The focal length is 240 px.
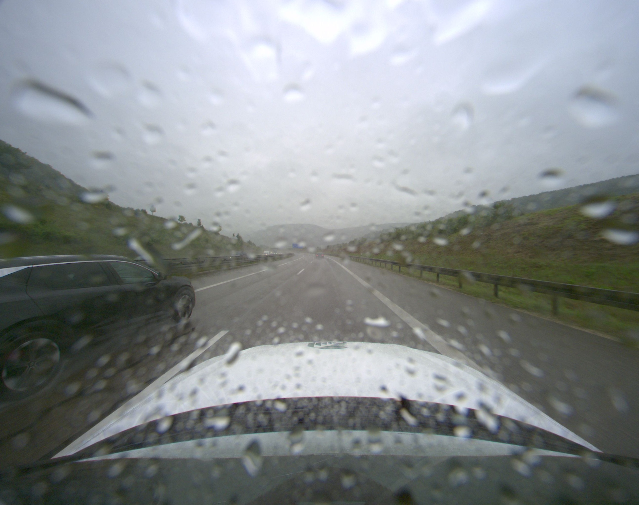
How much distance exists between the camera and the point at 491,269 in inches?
509

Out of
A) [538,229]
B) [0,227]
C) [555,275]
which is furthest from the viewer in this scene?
[0,227]

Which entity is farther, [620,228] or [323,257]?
[323,257]

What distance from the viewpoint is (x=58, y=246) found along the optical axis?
31.4 meters

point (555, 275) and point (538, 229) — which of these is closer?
point (555, 275)

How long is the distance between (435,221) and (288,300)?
94.4 feet

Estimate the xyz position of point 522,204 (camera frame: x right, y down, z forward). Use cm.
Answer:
(1566, -365, 1891)

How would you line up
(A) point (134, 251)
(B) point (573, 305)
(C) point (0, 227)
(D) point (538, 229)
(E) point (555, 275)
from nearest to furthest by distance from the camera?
(B) point (573, 305) < (E) point (555, 275) < (D) point (538, 229) < (C) point (0, 227) < (A) point (134, 251)

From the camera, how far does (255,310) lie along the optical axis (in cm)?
629

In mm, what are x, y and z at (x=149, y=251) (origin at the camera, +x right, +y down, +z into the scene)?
(-34151, 83, 46702)

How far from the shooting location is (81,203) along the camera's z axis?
54959mm

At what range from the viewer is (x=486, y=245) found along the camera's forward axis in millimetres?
16665

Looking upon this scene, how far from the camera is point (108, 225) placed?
50577mm

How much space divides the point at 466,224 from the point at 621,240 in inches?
605

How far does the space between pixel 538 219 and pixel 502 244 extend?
10.2 feet

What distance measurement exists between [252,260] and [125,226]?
41.0 meters

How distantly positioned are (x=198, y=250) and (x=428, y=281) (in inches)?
2667

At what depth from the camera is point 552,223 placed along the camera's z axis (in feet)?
44.8

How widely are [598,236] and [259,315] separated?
1416 centimetres

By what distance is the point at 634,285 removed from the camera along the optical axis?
6.95 metres

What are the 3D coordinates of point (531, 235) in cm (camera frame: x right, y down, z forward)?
(1199, -90, 1382)

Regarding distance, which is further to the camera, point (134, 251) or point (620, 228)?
point (134, 251)

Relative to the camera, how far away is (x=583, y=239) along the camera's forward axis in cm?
1061
